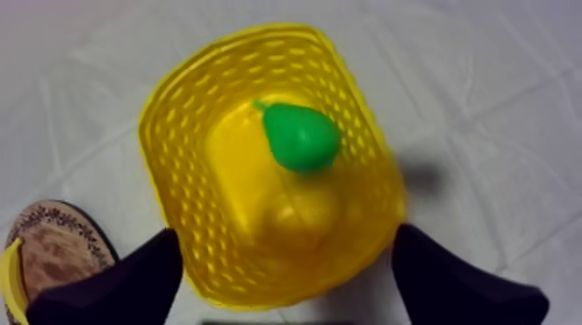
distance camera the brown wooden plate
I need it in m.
~0.368 m
